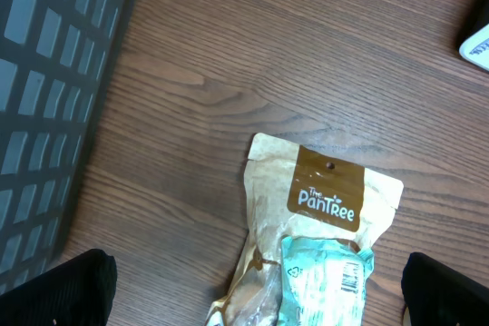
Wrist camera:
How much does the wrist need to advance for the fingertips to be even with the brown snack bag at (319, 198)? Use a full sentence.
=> Moving straight along its axis, the tool tip reaches the level of the brown snack bag at (319, 198) after 5.8 inches.
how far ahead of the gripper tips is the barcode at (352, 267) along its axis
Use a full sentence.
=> In the gripper's forward direction, the gap from the tips to the barcode at (352, 267) measures 4.2 inches.
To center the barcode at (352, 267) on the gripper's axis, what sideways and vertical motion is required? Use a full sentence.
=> The sideways and vertical offset from the gripper's axis to the barcode at (352, 267) is 3.2 inches right and 4.3 inches down.
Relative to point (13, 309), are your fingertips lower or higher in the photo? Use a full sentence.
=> The fingertips are higher in the photo.
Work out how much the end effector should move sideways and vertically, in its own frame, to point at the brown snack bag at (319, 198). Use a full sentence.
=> The sideways and vertical offset from the gripper's axis to the brown snack bag at (319, 198) is 2.3 inches right and 2.7 inches down.
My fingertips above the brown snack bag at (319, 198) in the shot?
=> No.
